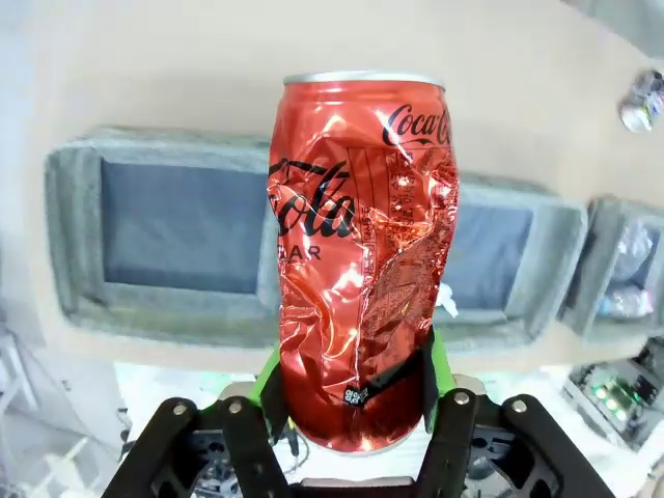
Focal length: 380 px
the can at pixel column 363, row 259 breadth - 5 cm
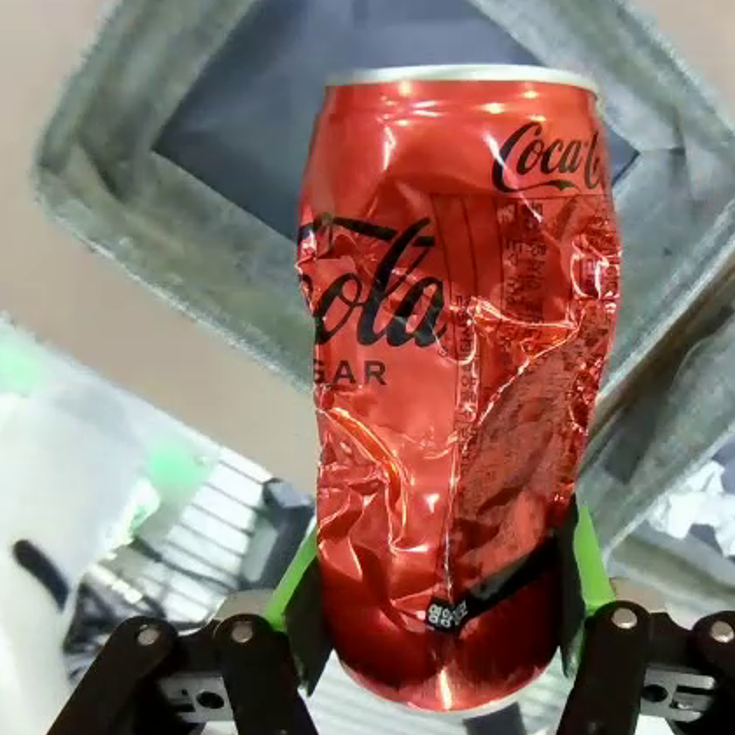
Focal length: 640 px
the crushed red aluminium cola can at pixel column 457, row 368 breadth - 5 cm
